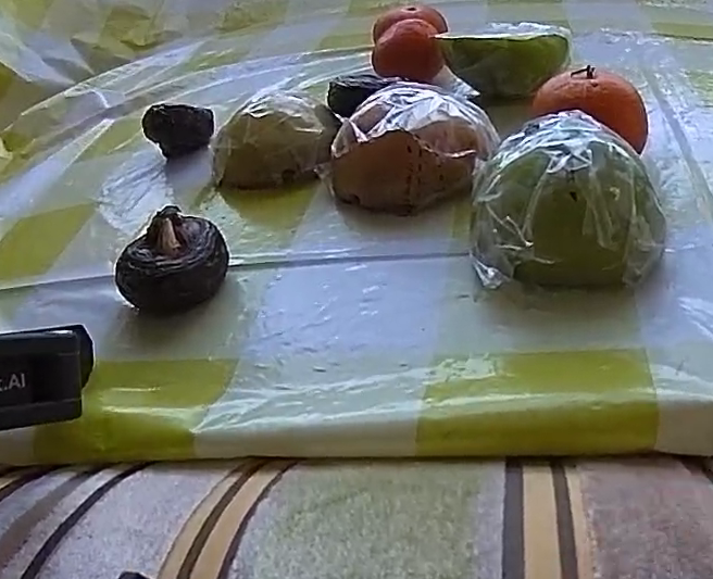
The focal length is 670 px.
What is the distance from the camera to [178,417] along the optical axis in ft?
0.588

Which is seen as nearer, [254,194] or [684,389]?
[684,389]

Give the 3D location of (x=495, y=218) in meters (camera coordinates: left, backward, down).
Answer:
(-0.040, -0.193, -0.021)

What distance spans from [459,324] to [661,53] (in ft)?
0.865

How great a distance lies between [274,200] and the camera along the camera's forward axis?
0.887 ft

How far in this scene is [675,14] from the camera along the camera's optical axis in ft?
1.372

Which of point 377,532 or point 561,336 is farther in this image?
point 561,336

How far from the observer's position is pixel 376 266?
219mm

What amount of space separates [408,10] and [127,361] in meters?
0.259

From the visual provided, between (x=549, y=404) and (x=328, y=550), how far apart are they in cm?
6.3

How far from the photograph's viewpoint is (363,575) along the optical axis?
0.124 metres

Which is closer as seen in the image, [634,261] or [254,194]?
[634,261]

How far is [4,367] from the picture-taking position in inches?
5.70

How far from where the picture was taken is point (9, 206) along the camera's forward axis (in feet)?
1.106

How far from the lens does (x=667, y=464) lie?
0.140 meters

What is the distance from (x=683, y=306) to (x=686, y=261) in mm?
23

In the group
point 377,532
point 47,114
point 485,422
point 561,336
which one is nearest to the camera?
point 377,532

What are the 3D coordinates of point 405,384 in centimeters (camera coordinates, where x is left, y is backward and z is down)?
(-1.3, -17.3, 2.4)

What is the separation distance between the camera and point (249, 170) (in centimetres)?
27.8

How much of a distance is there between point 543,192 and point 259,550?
0.397 ft

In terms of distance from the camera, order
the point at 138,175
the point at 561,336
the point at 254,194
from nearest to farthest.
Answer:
the point at 561,336 → the point at 254,194 → the point at 138,175

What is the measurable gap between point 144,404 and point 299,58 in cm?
30.4

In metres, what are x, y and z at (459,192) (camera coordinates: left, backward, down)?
(-0.037, -0.246, -0.036)
